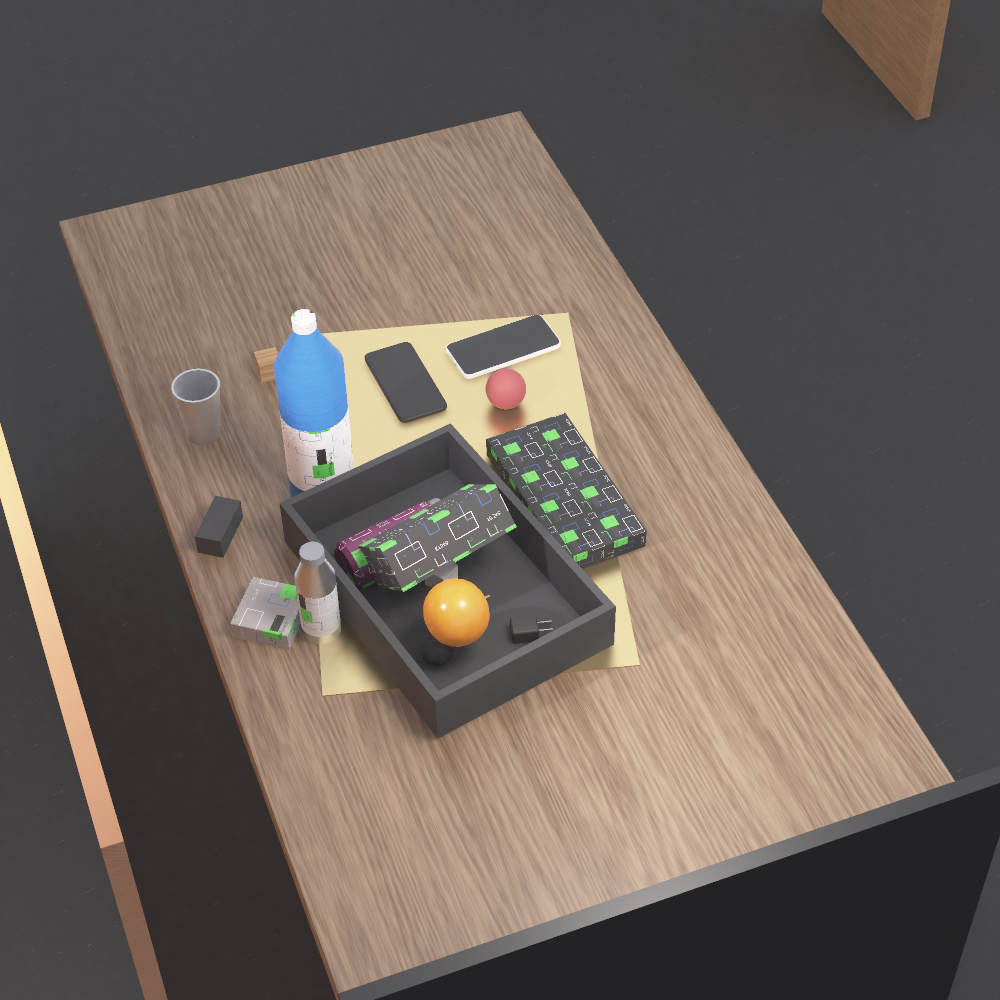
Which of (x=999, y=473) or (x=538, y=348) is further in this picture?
(x=999, y=473)

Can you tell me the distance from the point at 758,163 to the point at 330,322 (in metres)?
1.558

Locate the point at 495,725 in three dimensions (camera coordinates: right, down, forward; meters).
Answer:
(-0.005, 0.273, 2.389)

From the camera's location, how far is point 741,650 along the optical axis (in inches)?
96.96

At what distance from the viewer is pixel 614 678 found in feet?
7.990

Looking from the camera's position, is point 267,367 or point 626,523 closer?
point 626,523

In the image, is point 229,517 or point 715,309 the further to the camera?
point 715,309

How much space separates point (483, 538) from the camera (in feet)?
8.006

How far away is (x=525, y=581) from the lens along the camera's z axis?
2.536 m

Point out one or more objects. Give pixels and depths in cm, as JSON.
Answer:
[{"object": "ball", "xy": [505, 388], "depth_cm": 271.2}, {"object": "box", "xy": [437, 536], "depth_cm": 242.0}]

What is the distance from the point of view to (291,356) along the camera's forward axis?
2.445 meters

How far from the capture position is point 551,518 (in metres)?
2.570

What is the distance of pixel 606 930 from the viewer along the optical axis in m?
2.092

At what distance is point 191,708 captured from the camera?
10.507 feet

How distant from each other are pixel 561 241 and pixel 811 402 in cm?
84.8

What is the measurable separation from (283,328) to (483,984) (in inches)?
44.94

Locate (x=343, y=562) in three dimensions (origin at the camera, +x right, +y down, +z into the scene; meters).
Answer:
(-0.199, 0.079, 2.508)

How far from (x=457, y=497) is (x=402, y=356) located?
1.305ft
